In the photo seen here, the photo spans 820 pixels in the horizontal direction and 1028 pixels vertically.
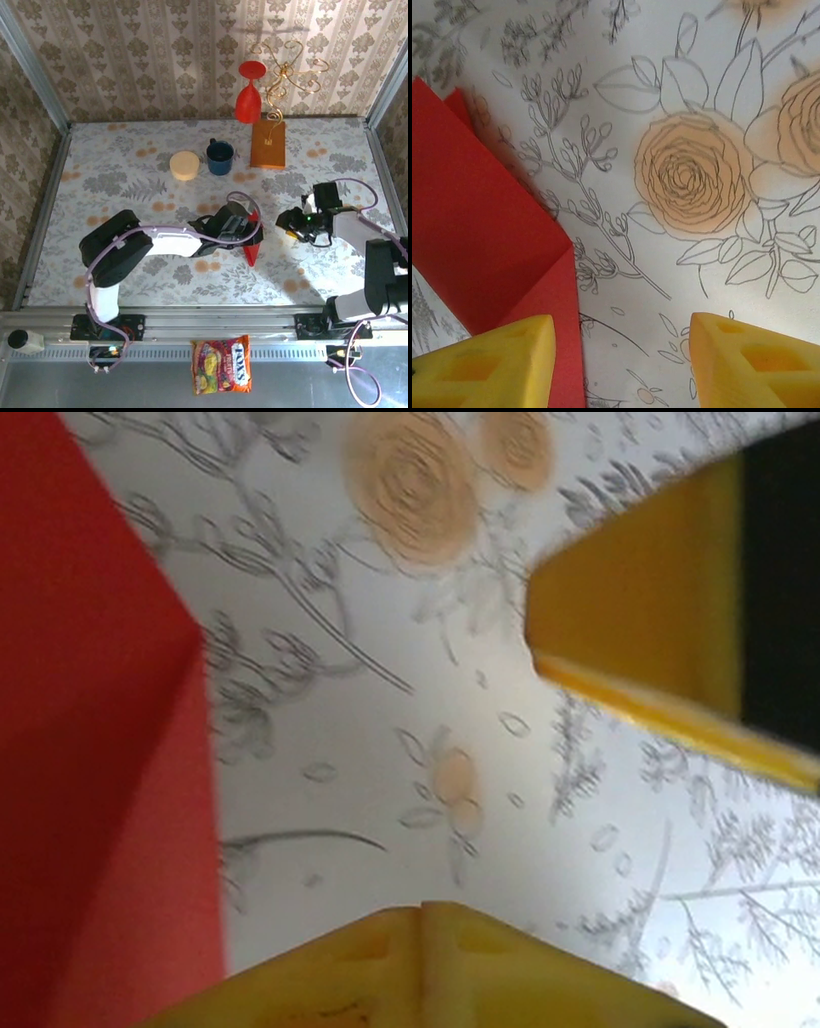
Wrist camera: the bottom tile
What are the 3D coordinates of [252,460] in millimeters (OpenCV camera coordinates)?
(-29, -48, 143)

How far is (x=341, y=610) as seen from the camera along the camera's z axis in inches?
6.13

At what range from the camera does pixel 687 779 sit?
0.242 m

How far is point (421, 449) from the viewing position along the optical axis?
174 mm

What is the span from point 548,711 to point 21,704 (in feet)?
0.413

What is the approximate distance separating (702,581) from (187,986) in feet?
0.316

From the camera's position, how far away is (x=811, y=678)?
0.093m

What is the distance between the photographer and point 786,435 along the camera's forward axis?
0.095 m

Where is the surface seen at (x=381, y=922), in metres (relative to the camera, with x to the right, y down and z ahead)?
(-0.003, 0.022, 0.087)

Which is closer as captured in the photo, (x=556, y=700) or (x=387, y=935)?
(x=387, y=935)

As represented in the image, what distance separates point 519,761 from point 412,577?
0.052 m

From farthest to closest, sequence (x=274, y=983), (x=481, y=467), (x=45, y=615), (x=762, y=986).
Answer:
1. (x=762, y=986)
2. (x=481, y=467)
3. (x=45, y=615)
4. (x=274, y=983)

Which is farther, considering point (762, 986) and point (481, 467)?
point (762, 986)

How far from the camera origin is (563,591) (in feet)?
0.386

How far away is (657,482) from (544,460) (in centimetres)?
5.8

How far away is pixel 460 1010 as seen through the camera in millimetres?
70

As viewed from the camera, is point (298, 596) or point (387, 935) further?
point (298, 596)

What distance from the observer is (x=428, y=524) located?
0.174 metres

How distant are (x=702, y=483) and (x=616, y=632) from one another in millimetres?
22

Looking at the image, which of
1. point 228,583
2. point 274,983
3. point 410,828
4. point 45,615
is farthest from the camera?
point 410,828

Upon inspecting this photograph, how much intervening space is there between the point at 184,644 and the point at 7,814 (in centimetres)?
3.9

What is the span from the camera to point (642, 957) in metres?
0.220

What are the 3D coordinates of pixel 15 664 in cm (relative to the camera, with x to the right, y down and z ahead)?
(-5.5, -0.8, 10.9)
